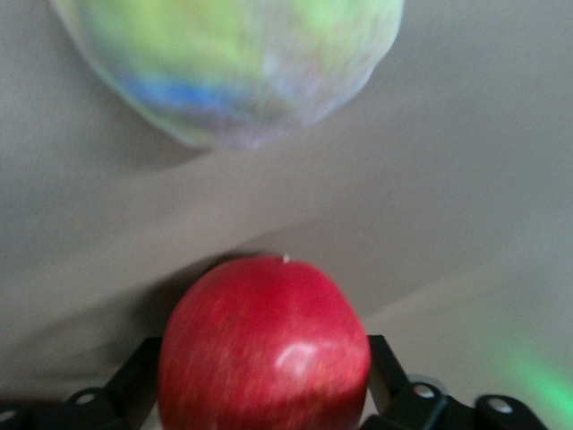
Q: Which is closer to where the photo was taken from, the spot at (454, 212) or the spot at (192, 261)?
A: The spot at (192, 261)
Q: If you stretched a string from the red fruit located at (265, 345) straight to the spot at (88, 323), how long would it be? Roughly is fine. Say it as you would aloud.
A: Three inches
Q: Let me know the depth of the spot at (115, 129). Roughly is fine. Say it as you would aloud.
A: Four inches
